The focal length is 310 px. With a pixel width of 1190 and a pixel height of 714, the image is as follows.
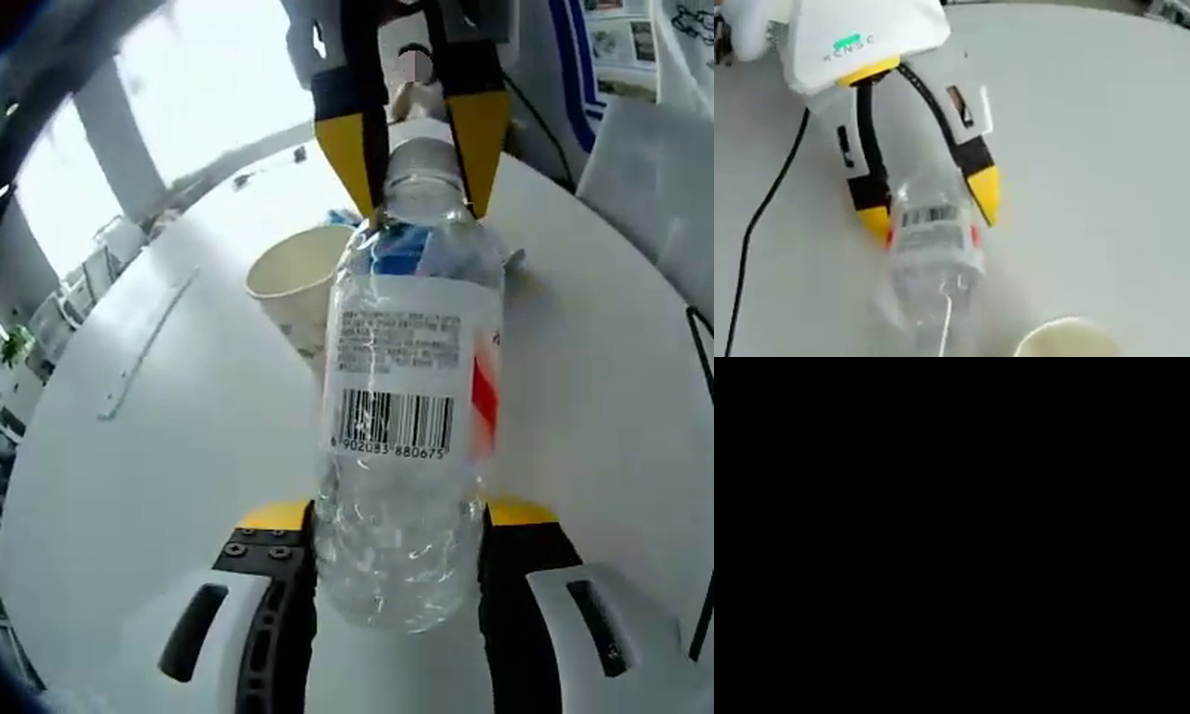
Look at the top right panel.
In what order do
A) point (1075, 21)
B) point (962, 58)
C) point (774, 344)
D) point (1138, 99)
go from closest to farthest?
point (962, 58)
point (774, 344)
point (1138, 99)
point (1075, 21)

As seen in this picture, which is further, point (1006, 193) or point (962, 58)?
point (1006, 193)

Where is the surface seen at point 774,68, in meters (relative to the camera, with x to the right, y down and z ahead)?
(-0.227, -0.156, 0.340)

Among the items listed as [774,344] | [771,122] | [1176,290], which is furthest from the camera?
[771,122]

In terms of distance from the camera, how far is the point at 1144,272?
0.775 ft

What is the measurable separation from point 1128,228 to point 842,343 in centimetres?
27.0

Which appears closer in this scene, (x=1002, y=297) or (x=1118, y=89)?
(x=1002, y=297)

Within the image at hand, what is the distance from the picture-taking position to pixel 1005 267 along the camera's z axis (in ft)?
0.758

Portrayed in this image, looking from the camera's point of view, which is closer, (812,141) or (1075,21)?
(812,141)

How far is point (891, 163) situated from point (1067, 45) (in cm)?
30.8

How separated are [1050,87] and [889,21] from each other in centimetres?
28.3

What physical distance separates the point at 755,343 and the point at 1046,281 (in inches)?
9.63

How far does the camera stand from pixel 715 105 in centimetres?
31.0

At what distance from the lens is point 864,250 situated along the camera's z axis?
230mm

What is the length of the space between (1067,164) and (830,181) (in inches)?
8.72

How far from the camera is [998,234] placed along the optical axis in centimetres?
24.5

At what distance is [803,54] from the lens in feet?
0.307

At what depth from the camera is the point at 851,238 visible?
23.4 centimetres

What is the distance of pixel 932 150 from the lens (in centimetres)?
28.0

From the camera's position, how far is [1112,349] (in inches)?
5.24

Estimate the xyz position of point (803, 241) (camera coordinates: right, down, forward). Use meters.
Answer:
(-0.123, 0.050, 0.230)

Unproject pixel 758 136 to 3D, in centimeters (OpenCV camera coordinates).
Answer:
(-20.6, -5.3, 28.3)

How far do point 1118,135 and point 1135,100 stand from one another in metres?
0.088
